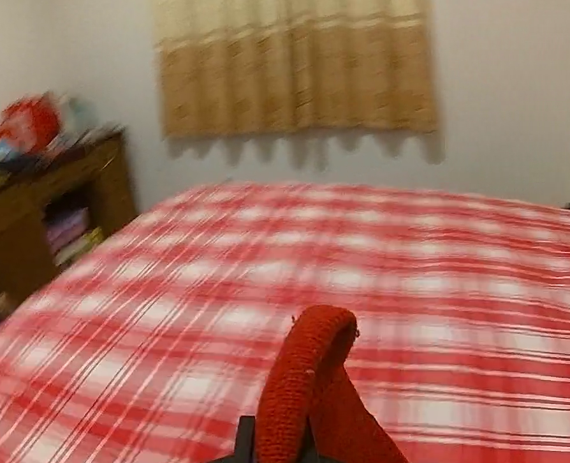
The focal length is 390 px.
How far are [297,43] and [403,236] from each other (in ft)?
4.448

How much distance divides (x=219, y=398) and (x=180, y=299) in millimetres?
287

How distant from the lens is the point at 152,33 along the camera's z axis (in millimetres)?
2061

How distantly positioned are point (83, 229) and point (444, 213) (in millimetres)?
1891

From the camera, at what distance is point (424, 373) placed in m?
0.501

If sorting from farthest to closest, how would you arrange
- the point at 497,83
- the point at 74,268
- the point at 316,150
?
the point at 316,150 → the point at 497,83 → the point at 74,268

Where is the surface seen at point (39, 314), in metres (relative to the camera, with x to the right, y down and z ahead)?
(-0.551, 0.157, 0.738)

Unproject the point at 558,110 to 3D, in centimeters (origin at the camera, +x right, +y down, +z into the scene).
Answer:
(138.2, -71.9, 159.8)

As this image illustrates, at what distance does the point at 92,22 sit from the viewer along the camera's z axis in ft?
6.900

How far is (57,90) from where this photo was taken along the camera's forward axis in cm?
234.1

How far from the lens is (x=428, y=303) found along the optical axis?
0.658m

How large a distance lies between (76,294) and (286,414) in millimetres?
861

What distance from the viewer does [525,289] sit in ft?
2.220

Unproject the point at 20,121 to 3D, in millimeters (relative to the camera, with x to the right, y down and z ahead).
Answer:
(-1512, -751, 1872)

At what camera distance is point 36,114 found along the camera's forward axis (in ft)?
6.346

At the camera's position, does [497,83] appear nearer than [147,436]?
No

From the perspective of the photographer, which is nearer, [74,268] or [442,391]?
[442,391]

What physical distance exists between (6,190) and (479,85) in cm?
230.8

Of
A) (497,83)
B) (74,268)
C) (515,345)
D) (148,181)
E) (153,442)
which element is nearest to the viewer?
(153,442)

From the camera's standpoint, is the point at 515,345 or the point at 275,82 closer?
the point at 515,345

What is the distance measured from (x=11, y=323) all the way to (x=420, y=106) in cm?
187.0

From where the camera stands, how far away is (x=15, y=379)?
0.540m

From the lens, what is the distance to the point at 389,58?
5.773 feet
